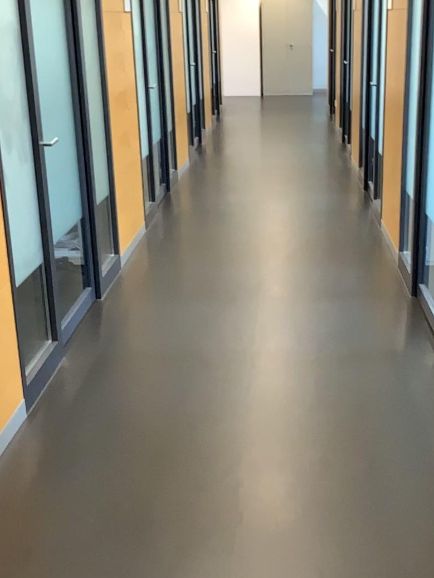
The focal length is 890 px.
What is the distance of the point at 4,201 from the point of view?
3369 millimetres

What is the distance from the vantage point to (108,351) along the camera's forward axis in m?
4.35

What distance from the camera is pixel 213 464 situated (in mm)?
3224

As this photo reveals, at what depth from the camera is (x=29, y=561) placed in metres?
2.71

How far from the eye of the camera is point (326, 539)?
2.74 meters

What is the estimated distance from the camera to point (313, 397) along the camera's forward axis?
3756mm

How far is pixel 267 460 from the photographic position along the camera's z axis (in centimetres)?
324

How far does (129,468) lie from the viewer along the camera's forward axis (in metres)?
3.23

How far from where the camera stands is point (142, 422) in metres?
3.59
